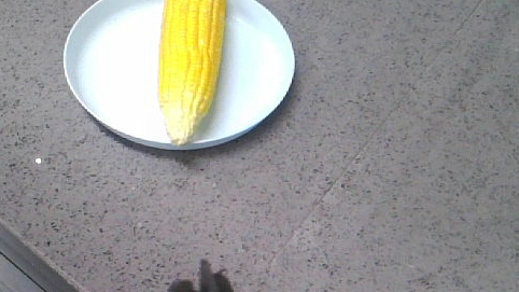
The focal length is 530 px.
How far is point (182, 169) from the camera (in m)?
0.386
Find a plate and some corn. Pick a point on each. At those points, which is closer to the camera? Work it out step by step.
Plate: at (113, 41), depth ≈ 45.3 cm
Corn: at (194, 8), depth ≈ 41.1 cm
Comparison: 41.1 < 45.3
Closer: corn
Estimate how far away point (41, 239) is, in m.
0.350
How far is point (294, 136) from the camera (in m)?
0.407
